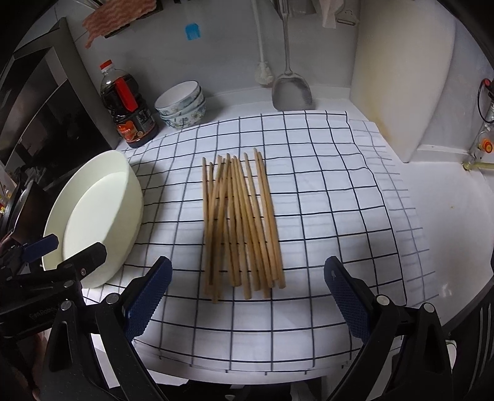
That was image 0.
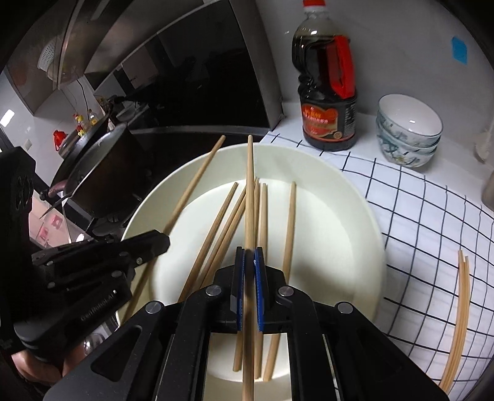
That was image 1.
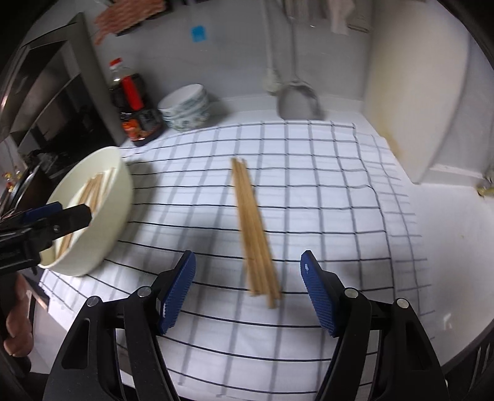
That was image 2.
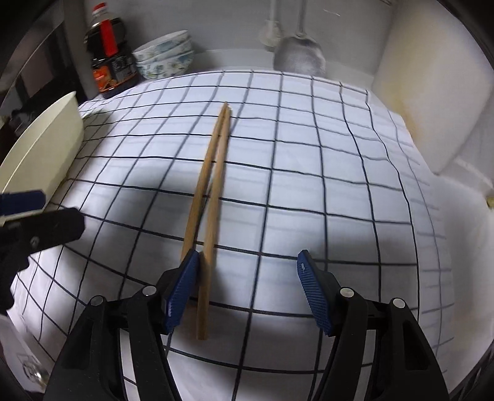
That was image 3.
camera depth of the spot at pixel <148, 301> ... 2.6 inches
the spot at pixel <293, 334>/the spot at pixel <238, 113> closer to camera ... the spot at pixel <293, 334>
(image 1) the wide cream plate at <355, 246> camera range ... 6.9 inches
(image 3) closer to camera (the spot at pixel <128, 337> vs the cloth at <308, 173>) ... the spot at pixel <128, 337>
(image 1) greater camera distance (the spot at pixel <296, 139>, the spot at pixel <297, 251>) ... the spot at pixel <296, 139>
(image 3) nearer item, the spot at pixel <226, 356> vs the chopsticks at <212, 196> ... the spot at pixel <226, 356>
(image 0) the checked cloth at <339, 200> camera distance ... 10.5 inches
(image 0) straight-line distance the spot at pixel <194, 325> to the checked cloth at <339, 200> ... 10.6 inches
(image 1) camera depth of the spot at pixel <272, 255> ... 8.1 inches
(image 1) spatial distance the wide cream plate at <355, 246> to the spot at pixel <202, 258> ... 6.9 inches
